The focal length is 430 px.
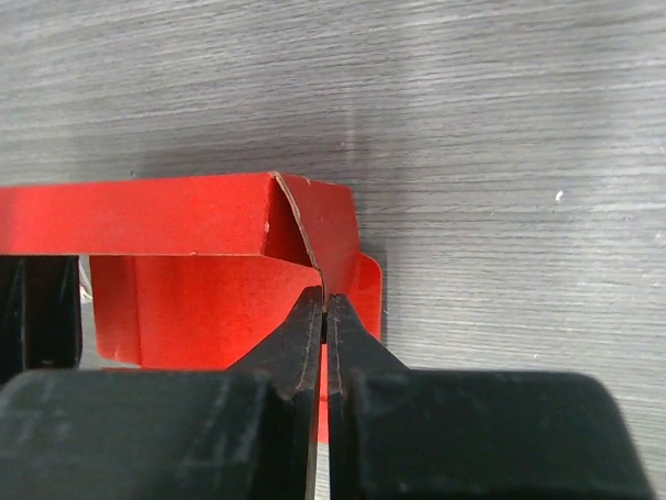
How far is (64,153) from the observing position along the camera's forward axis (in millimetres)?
242

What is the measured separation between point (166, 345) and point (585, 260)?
0.698 ft

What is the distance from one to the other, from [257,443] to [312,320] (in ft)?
0.24

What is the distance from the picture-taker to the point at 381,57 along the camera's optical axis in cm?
17.7

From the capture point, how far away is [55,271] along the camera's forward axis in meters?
0.18

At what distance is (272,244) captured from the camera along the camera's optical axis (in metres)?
0.12

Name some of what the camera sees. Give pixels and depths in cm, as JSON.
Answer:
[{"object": "paper box", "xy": [166, 215], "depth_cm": 12.5}]

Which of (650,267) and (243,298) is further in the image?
(243,298)

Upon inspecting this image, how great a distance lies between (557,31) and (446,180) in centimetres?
6.7

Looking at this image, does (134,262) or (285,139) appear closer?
(285,139)

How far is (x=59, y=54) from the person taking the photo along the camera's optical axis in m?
0.22

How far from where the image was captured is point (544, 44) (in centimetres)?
15.9

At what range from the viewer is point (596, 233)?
172 mm

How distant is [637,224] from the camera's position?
16.6cm

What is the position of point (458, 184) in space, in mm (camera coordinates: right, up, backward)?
(53, 28, -183)

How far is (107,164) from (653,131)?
25.5 cm

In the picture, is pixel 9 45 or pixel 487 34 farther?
pixel 9 45

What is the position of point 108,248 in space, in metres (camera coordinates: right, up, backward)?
(-0.068, 0.000, -0.130)
